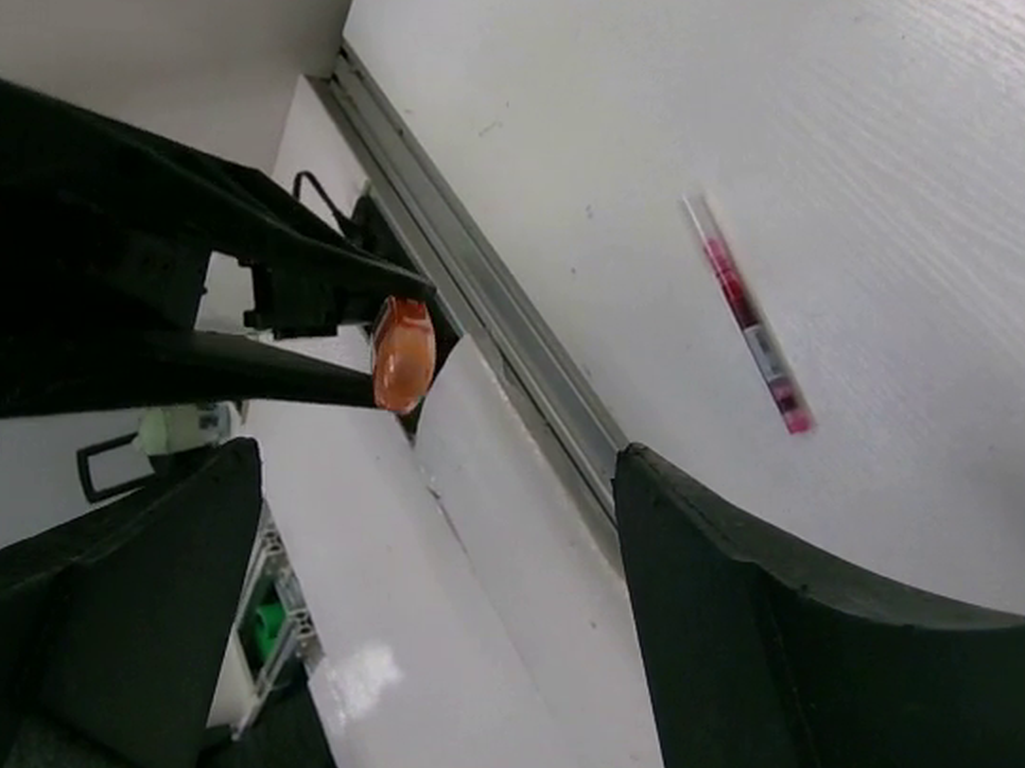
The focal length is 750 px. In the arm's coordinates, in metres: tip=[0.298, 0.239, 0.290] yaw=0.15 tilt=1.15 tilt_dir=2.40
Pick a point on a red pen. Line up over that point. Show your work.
Red pen: at (781, 388)
Where the gripper would land: (981, 376)
Error right in the image ≈ -0.088 m
Error up in the image ≈ -0.013 m
Image right, in the arm's axes = (cos(yaw), sin(yaw)) = (cos(0.15), sin(0.15)) = (0.989, 0.149)
Image up, in the arm's axes = (-sin(yaw), cos(yaw)) = (-0.149, 0.989)
Move = error right × image right + error up × image up = -0.088 × (0.989, 0.149) + (-0.013) × (-0.149, 0.989) = (-0.085, -0.026) m
Goal = tip + move = (0.298, 0.239) + (-0.085, -0.026) = (0.213, 0.213) m
Distance to move = √((-0.085)² + (-0.026)²) = 0.089 m
Lined up before the move (within 0.02 m)? 0.089 ≥ 0.02, so no
